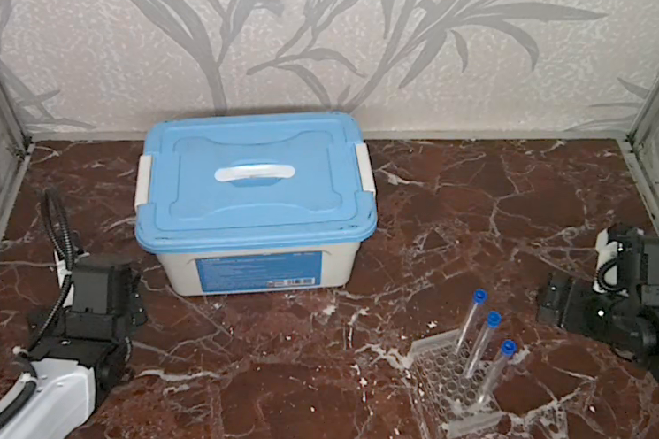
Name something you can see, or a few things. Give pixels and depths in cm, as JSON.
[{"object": "clear acrylic test tube rack", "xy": [467, 405], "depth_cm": 90.1}]
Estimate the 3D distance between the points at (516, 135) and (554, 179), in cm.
12.1
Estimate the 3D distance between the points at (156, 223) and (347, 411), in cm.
37.0
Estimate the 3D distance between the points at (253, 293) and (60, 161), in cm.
47.5
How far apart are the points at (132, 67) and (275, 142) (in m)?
0.34
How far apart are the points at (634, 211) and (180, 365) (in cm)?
81.3
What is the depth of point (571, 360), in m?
0.96
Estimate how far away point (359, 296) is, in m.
1.02
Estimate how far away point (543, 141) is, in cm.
124.6
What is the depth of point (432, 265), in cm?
106.0
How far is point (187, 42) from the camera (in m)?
1.12
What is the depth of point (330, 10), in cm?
108.1
